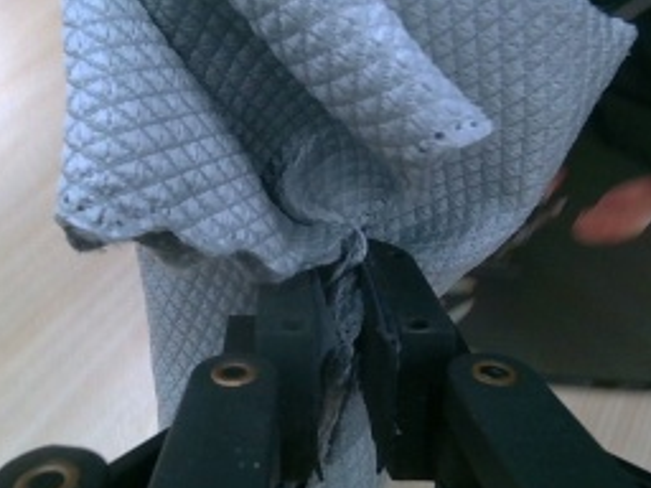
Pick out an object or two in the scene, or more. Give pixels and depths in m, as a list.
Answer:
- cloth (301, 110): 0.095 m

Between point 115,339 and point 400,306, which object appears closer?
point 400,306

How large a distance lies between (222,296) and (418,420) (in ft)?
0.147

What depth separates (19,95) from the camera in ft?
0.681

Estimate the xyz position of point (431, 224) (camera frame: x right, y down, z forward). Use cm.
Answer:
(2.0, -0.4, 10.9)

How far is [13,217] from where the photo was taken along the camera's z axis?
0.181 m

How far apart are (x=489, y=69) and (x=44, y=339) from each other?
0.144 meters

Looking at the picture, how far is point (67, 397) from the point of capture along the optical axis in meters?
0.154

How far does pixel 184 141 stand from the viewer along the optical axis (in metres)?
0.082

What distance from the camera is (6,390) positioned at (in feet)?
0.500

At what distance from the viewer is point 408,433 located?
7.8cm

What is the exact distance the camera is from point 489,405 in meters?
0.066

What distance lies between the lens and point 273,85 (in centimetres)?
9.3

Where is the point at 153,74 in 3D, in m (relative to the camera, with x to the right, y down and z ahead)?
(-0.025, -0.025, 0.080)

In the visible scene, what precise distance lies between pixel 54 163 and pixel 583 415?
0.198m

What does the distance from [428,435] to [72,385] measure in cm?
11.9

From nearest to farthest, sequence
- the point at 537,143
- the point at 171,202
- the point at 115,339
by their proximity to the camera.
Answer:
the point at 171,202 < the point at 537,143 < the point at 115,339

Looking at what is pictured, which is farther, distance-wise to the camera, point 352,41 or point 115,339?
point 115,339
